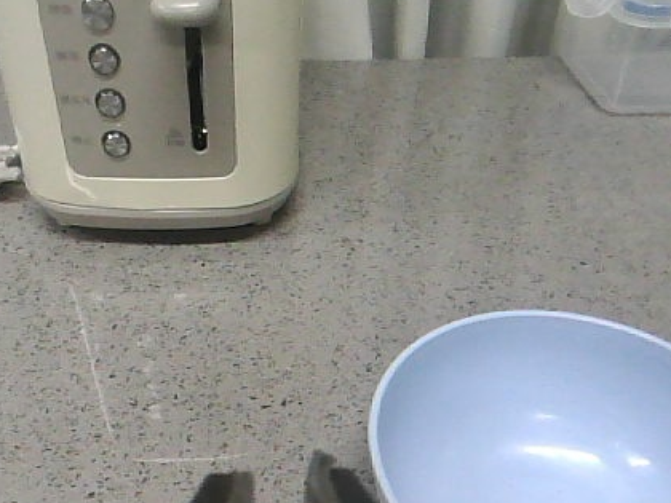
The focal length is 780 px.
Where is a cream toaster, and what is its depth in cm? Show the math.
Position in the image: (154, 99)
Edges: (10, 110), (297, 110)
Apparent size = 297 − 10 = 287 px
Physical size ≈ 14.0 cm
Distance = focal length × physical size ÷ apparent size = 780 × 14.0 ÷ 287 = 38.0 cm
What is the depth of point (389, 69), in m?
0.60
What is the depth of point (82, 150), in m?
0.38
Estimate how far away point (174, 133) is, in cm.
37.5
